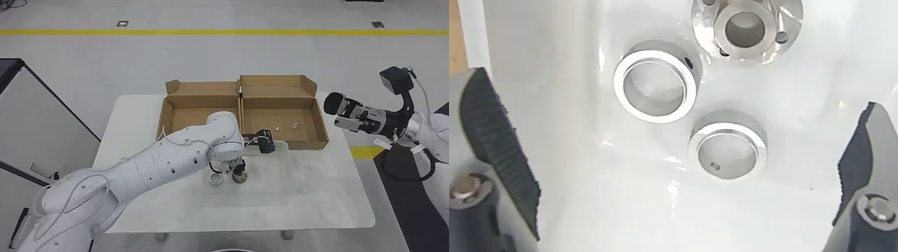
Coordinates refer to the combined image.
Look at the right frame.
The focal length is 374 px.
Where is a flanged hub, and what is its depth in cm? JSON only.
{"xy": [748, 22], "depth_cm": 18.2}
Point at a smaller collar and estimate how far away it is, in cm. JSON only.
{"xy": [729, 145], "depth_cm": 23.6}
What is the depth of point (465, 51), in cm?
23.8
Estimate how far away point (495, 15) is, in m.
0.12
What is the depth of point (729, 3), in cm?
17.6
